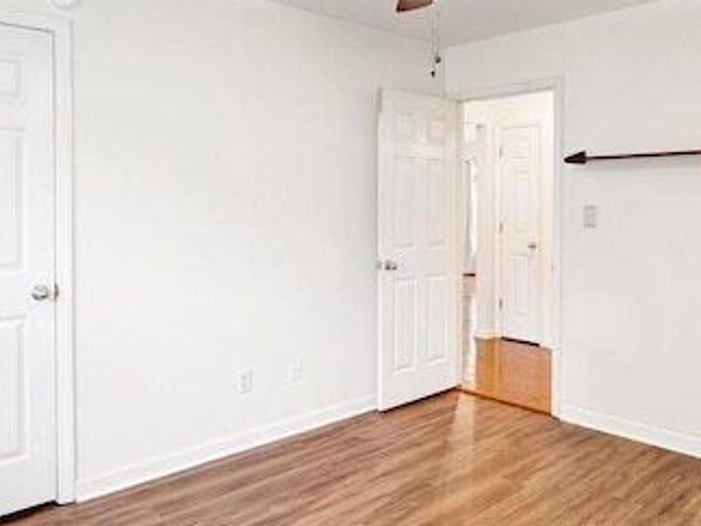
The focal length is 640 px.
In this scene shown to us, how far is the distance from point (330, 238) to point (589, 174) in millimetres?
1593

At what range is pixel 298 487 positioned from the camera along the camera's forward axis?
3.07m

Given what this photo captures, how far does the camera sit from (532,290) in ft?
19.8

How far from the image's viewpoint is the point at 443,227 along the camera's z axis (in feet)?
14.5

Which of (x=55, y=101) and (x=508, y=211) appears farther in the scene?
(x=508, y=211)

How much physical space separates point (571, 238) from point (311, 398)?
72.8 inches

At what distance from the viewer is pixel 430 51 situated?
4441 mm

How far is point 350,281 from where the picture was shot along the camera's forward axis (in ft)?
13.2

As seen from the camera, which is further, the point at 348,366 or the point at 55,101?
the point at 348,366

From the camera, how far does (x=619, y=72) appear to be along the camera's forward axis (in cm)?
362

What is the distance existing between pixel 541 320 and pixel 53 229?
14.6 ft

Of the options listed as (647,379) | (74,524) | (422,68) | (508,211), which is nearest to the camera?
(74,524)

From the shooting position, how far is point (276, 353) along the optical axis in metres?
3.67

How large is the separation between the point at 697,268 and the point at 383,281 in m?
1.77

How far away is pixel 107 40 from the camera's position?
289 centimetres

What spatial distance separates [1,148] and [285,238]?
1.52m

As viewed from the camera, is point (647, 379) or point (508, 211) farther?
point (508, 211)

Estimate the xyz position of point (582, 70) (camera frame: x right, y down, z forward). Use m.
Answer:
(1.39, -1.16, 3.77)

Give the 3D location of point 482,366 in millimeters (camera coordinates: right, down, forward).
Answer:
(1077, 826, 5250)

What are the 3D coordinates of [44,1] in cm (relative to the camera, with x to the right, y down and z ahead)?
(-131, -113, 270)

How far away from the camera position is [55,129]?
2768 millimetres

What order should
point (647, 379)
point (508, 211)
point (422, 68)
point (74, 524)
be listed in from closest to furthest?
point (74, 524), point (647, 379), point (422, 68), point (508, 211)

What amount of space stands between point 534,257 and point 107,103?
4245mm
